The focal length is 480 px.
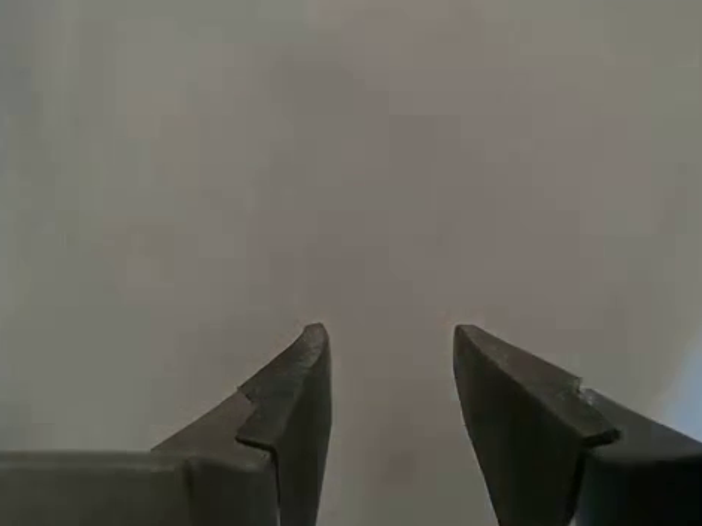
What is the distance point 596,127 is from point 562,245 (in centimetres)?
3.7

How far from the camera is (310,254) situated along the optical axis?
5.23 inches

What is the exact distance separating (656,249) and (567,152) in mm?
42

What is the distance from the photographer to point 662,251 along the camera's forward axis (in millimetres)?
151

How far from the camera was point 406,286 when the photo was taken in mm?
139

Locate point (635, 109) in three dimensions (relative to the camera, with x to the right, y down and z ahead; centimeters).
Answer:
(8.8, -4.7, 14.9)

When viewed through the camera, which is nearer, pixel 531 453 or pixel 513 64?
pixel 531 453

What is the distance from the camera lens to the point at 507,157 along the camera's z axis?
14.3 centimetres

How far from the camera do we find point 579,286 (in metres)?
0.15

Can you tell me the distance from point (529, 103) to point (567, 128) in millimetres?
14

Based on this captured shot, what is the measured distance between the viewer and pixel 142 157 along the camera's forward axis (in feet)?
0.41

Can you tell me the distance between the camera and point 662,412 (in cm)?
15.4

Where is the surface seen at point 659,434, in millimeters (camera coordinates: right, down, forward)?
(39, 22, 60)

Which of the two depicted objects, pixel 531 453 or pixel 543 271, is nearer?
pixel 531 453

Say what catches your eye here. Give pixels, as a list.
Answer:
- towel (163, 173)

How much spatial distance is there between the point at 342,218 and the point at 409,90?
4.1 cm

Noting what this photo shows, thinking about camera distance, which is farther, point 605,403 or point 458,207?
point 458,207

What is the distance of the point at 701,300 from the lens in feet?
0.51
